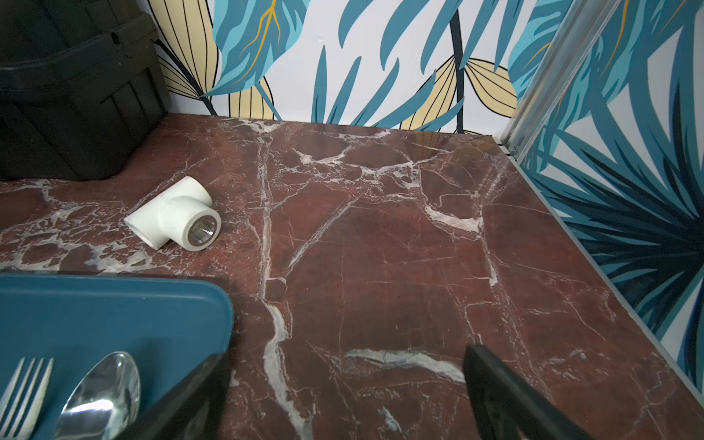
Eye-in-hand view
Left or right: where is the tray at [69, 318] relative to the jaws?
left
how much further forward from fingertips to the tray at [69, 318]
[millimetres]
roughly 62 millimetres
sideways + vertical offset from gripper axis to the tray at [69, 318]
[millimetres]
left by 198 millimetres, down by 50 millimetres
